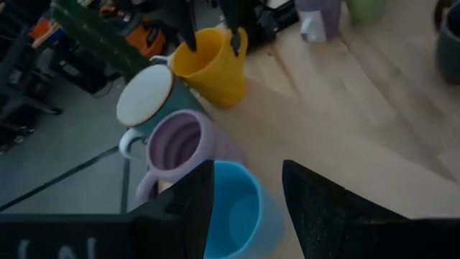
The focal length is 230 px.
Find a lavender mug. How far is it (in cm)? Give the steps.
Location: (318, 11)
Opposite edges: (300, 21), (338, 21)
Size in pixels = 338 - 300 = 38 px
Physical size: about 8.2 cm
Depth = focal length * physical size / size in pixels = 230 * 8.2 / 38 = 49.6 cm
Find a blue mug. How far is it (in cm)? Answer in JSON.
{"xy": [246, 226], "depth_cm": 26.6}
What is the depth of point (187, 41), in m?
0.27
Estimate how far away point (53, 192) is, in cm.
224.8
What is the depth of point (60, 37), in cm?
241.3
